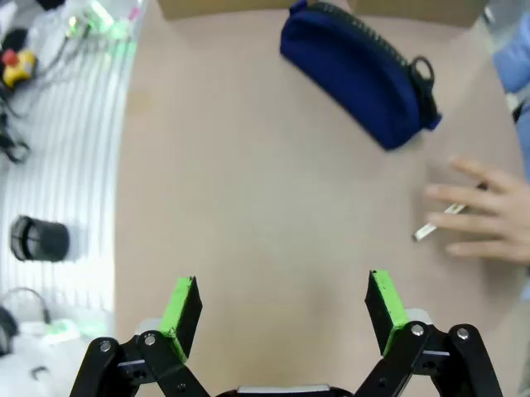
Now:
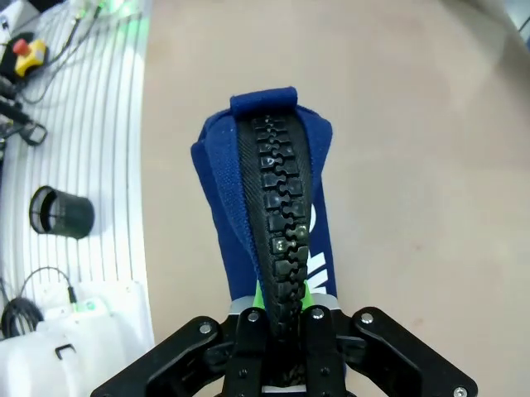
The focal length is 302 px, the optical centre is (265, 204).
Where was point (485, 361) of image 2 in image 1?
out of view
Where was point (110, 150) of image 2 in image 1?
[88, 180]
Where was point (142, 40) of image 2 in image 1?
[127, 66]
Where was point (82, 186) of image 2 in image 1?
[60, 211]
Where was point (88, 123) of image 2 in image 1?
[69, 148]
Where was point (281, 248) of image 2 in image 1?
out of view
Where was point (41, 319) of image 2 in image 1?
[17, 331]
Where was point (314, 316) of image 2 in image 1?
on the gripper
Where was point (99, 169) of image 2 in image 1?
[77, 197]
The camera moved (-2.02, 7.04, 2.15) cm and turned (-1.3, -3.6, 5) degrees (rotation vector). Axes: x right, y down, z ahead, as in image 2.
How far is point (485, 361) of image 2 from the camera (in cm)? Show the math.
Same point in image 1: out of view, so can't triangulate
Depth ≈ 25.0 cm
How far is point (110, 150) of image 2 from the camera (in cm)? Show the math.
Same point in image 1: (88, 180)
Lens distortion: too large to triangulate
Depth ≈ 50.9 cm
